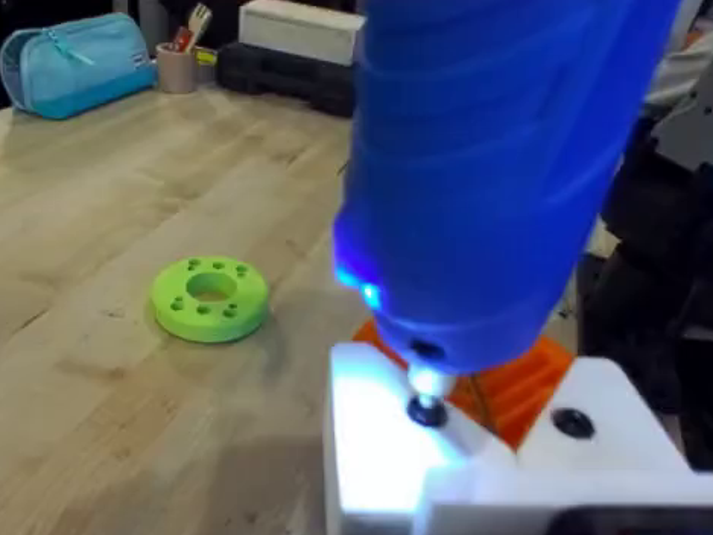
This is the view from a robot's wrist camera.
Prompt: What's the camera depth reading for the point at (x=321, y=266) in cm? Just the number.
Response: 50.6

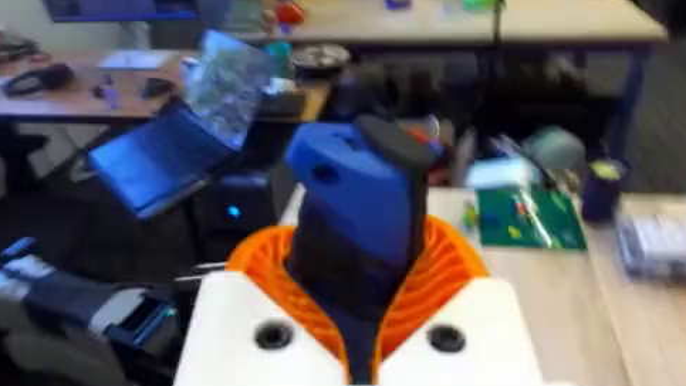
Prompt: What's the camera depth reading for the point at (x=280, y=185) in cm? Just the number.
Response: 165.7

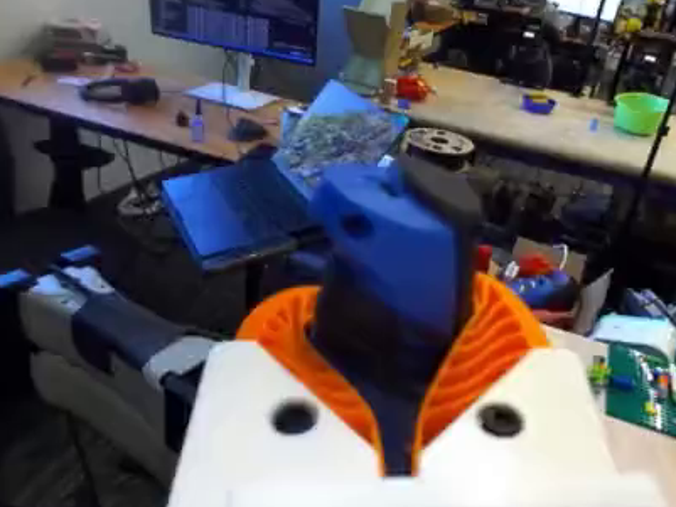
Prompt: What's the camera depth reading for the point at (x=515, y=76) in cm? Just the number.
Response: 287.4

